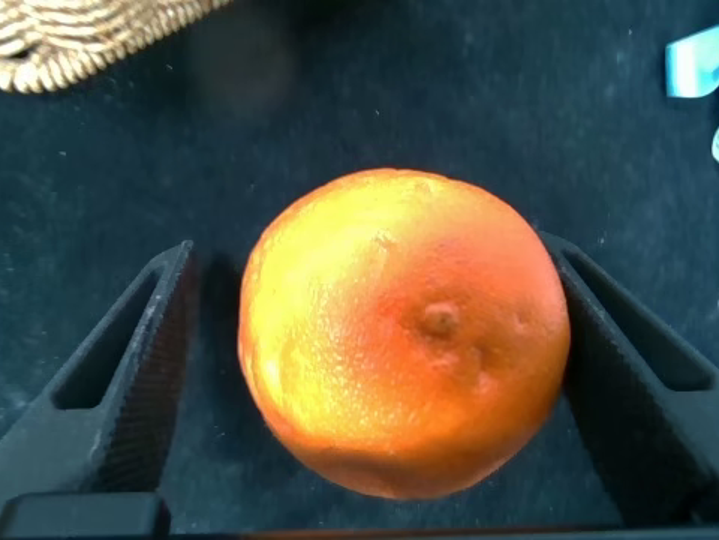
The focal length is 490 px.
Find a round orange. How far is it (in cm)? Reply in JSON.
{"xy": [405, 317], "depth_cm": 7.9}
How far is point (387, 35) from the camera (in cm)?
15.4
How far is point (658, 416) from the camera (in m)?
0.076
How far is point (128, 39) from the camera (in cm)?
13.2
